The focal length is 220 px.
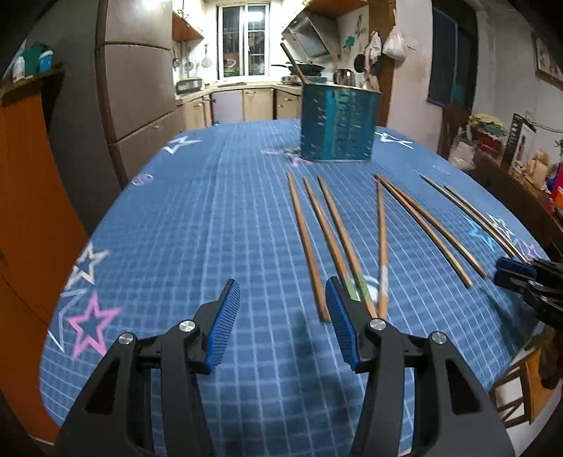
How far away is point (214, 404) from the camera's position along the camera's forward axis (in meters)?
0.10

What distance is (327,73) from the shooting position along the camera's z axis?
72.01 inches

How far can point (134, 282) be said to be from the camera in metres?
0.16

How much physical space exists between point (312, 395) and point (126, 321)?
0.15 m

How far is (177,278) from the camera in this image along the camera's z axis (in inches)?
6.73

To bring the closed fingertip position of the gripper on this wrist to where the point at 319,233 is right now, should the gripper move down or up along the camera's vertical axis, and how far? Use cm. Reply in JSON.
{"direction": "up", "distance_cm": 3.4}

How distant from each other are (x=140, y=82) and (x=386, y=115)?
1.41 metres

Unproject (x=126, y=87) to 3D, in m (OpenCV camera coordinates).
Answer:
(-0.517, -0.483, 0.446)

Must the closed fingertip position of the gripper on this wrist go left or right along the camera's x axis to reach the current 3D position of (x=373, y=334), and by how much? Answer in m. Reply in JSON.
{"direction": "right", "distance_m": 0.033}

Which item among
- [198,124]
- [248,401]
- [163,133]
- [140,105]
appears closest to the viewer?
[248,401]

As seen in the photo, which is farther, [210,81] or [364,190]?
[210,81]

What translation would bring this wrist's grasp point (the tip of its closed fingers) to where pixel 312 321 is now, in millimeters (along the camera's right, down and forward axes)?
(21, 28, 14)

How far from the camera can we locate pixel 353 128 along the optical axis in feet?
1.08

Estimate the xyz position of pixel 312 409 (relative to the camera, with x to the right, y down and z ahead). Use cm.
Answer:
(1.8, 10.4, 9.5)

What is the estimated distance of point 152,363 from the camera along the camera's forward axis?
58 mm

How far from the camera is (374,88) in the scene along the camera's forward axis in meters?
1.11

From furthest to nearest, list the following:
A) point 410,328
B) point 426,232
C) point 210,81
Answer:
point 210,81
point 426,232
point 410,328

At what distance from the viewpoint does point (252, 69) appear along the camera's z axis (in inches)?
101.58

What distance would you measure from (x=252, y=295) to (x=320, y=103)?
300mm

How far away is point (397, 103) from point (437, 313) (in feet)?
4.94

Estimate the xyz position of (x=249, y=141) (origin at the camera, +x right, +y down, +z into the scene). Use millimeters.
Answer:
(-76, -207, 455)

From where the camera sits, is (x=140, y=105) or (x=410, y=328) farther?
(x=140, y=105)

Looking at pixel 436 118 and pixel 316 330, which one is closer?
pixel 316 330

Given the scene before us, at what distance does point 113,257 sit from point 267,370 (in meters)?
0.20

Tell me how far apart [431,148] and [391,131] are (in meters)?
1.16

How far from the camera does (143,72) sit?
1.671 ft

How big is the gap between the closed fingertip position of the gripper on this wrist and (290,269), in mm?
52
